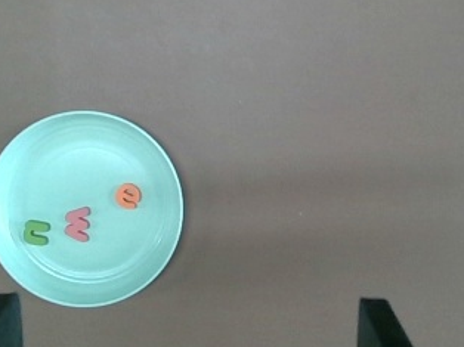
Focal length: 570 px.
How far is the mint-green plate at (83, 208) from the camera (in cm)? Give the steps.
Real size: about 19.8 cm
Edge pixels: (83, 111), (83, 306)
Size in the image = 306 - 111 = 195 px
Distance = focal length * real size / size in the image = 570 * 19.8 / 195 = 57.9 cm
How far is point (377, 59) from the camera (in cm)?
59.6
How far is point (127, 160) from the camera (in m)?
0.590
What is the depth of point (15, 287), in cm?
59.6
